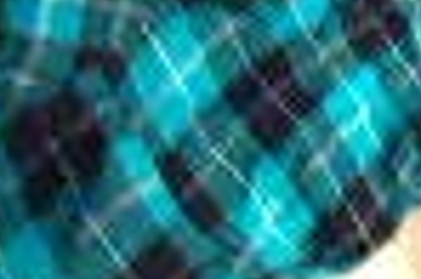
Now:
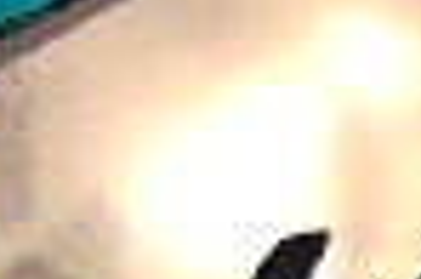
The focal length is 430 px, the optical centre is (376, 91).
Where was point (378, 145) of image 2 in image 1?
out of view
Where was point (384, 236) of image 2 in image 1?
out of view
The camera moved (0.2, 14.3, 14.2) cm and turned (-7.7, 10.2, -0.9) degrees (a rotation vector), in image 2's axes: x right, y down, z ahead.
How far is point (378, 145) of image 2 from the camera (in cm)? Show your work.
In image 1: out of view, so can't triangulate
Depth by eye ≈ 26.2 cm
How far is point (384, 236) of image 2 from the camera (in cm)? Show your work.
In image 1: out of view, so can't triangulate
Depth by eye ≈ 28.0 cm
